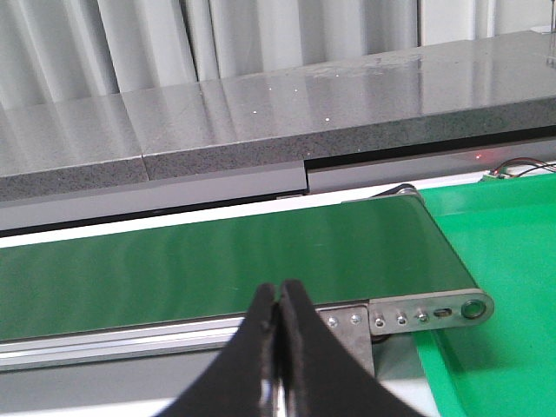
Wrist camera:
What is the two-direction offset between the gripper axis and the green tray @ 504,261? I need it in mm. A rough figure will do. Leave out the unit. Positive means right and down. [215, 132]
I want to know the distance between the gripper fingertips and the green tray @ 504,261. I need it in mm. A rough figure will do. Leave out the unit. 370
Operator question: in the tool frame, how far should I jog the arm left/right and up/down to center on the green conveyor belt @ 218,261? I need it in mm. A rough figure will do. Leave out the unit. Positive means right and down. [-54, 110]
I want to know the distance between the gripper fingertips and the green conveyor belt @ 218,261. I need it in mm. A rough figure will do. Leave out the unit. 259
